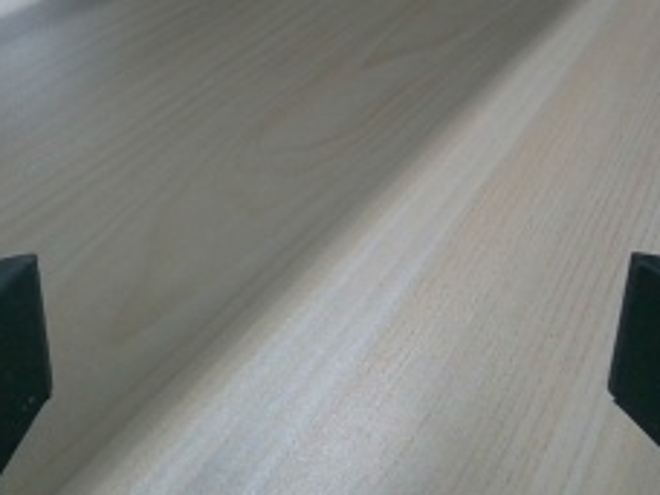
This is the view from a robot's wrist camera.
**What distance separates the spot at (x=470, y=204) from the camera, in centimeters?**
That's 22.0 centimeters.

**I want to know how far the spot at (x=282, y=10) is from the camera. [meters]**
Somewhere near 0.336 meters.

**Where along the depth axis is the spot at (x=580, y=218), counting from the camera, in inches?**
Approximately 8.5 inches.

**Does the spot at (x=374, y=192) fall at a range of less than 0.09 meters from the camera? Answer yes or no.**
No.

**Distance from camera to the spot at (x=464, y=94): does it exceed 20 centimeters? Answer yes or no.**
Yes.

